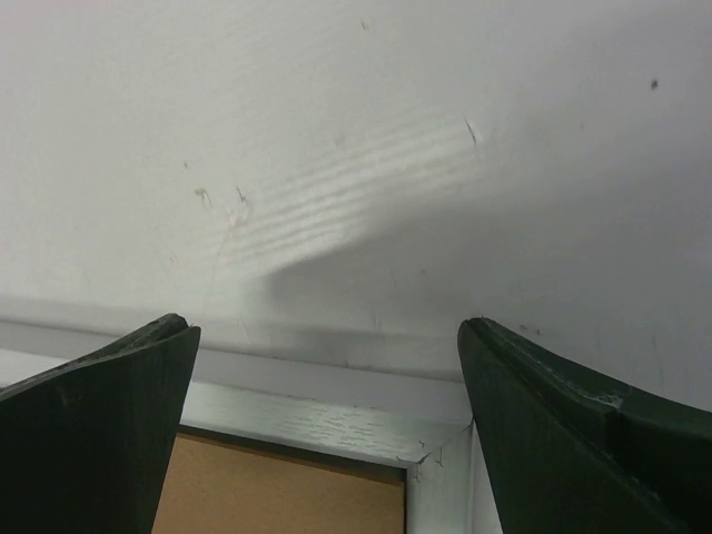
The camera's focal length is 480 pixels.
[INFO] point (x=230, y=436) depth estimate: 16.2cm
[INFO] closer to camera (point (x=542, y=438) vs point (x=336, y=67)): Point (x=542, y=438)
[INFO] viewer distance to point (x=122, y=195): 17.9cm
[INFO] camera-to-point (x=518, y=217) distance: 14.1cm
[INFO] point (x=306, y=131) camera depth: 15.4cm
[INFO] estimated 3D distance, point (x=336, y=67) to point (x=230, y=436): 12.5cm
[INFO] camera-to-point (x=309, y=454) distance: 15.7cm
